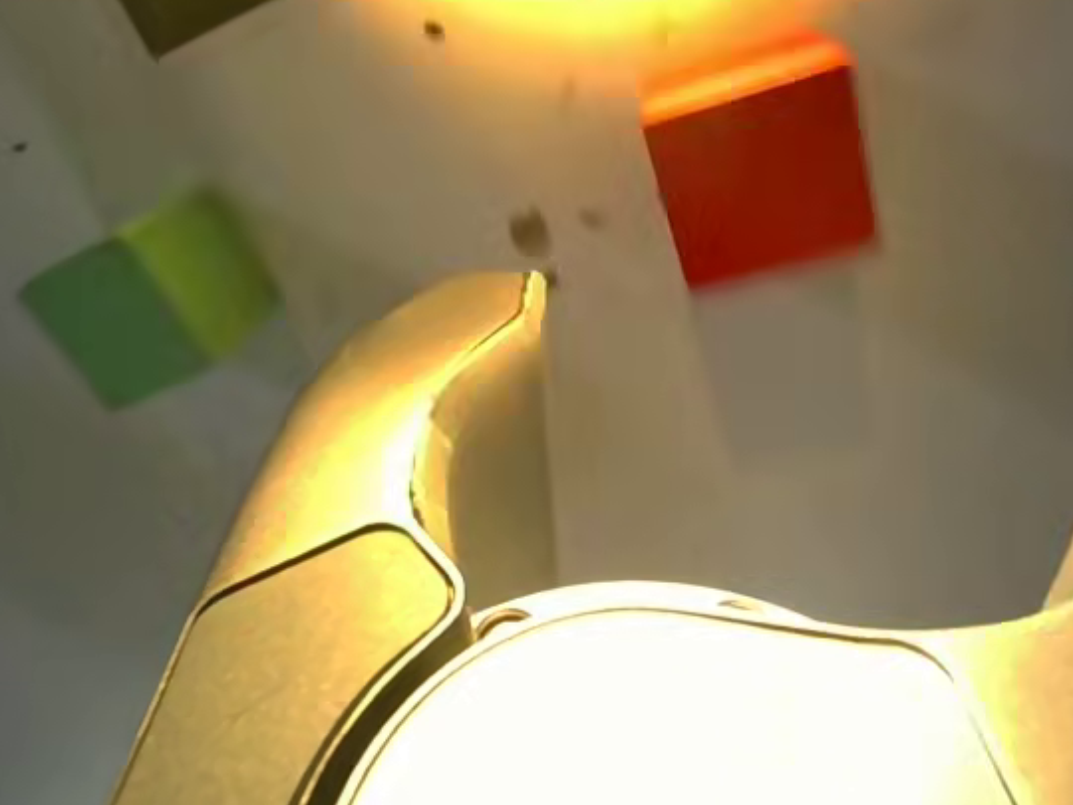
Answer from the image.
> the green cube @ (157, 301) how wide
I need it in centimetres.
5.3 cm.
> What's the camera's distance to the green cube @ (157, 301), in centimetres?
19.0 cm.
